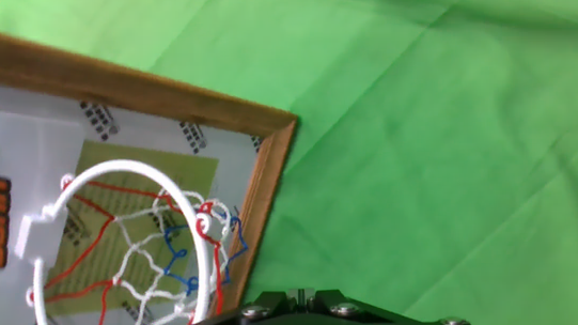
Distance of the point at 533,206 from the lens? Roughly 43.4 cm.
How far does the point at 381,245 lie from the point of view of this shot? Roughly 46.8 cm.
Depth to the point at 489,60, please. Roughly 44.1 cm.
What's the distance to the point at 418,137 from the camera position? Roughly 45.9 cm.
I want to know how far the point at 386,207 is from the camera. Roughly 46.8 cm.
What's the z-distance of the point at 558,310 from the camera? Roughly 43.0 cm.
